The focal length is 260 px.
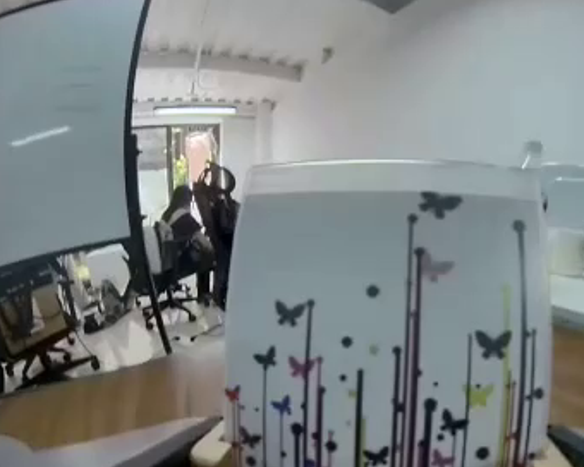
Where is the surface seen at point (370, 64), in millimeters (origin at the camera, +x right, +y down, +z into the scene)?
(647, -1713, 2429)

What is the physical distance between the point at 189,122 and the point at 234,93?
3.018ft

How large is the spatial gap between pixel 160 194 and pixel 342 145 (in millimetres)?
3233

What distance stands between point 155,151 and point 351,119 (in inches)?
137.14

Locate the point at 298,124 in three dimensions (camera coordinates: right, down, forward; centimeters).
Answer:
(3.6, -163.4, 403.1)

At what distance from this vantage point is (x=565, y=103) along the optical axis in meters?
0.84

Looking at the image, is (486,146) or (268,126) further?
(268,126)

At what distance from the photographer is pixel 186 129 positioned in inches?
192.07

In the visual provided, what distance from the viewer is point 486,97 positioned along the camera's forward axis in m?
1.29

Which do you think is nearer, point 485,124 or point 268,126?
point 485,124

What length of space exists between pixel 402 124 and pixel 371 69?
2.712 ft

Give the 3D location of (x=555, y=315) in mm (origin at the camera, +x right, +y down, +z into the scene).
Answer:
(320, 83, 201)

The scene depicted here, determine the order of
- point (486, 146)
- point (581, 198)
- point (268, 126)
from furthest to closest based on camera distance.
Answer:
point (268, 126) → point (486, 146) → point (581, 198)

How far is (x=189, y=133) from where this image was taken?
4.90 m

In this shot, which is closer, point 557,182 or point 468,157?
point 557,182

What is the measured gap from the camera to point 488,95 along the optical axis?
50.28 inches

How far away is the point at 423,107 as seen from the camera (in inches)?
70.72

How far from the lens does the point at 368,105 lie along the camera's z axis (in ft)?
8.00

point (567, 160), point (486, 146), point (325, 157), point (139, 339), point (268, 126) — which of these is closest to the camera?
point (567, 160)

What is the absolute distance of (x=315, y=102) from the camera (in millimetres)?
3500

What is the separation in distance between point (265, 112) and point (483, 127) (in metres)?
4.15

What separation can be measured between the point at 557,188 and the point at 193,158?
17.010 ft

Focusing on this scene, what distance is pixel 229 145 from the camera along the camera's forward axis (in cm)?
498.1
